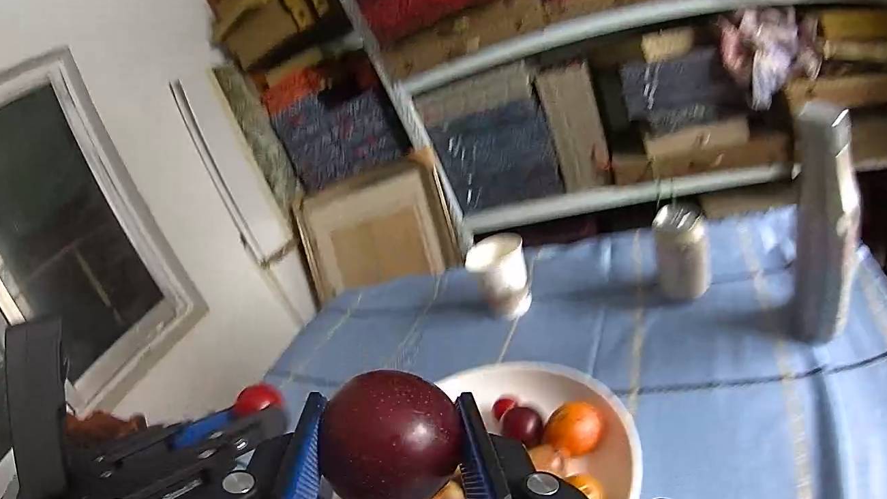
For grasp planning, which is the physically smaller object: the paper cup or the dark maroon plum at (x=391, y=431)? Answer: dark maroon plum
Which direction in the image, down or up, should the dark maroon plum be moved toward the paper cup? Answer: up
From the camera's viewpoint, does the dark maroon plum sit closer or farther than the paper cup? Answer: closer
